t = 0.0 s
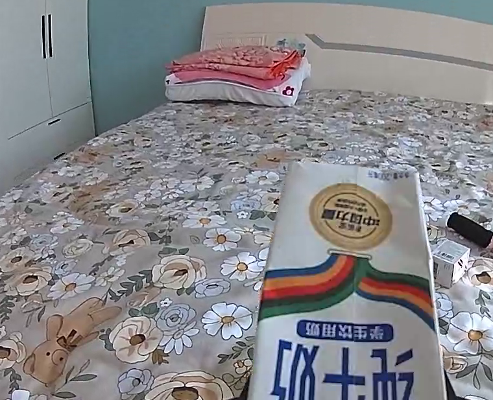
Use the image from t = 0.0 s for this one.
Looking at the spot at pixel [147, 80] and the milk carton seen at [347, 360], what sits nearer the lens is the milk carton seen at [347, 360].
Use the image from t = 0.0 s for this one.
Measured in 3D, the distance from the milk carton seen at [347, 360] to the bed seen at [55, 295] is 595 millimeters.
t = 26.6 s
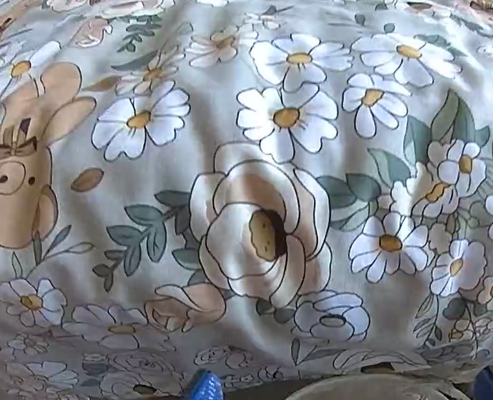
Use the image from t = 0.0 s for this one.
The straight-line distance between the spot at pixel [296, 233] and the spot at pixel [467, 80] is 2050 millimeters.
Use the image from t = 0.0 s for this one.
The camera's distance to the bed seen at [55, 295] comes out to 569 millimeters.
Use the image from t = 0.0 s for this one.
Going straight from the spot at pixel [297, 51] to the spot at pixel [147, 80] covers 1042 millimeters.
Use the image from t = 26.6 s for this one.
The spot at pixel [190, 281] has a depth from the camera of 225 millimeters.
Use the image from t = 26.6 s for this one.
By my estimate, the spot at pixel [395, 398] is 373 millimeters from the camera.
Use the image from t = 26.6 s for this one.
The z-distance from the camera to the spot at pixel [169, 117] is 235 millimeters.
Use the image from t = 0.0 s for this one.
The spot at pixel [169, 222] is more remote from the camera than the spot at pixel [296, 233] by 625 millimeters.
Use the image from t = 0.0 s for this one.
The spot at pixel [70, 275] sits 617 millimeters from the camera.
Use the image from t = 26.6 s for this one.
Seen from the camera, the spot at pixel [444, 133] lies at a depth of 232 millimeters.
